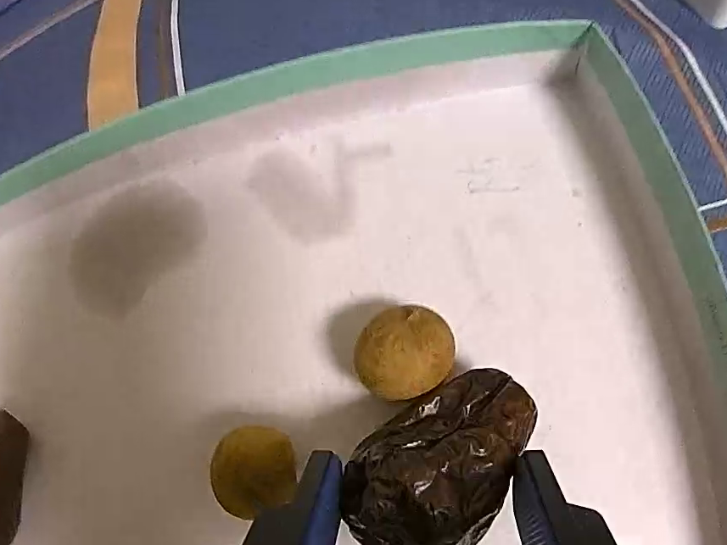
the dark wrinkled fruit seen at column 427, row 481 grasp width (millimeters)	34
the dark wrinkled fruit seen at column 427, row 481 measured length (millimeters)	54
